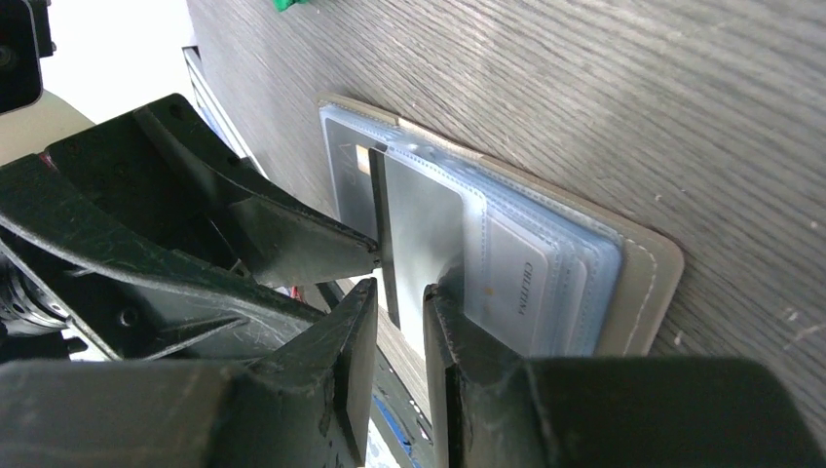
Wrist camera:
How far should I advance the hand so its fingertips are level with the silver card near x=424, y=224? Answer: 1.5 centimetres
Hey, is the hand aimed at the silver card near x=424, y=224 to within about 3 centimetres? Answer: Yes
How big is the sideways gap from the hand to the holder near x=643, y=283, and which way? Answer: Right by 5.5 centimetres
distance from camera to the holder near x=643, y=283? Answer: 9.2 centimetres
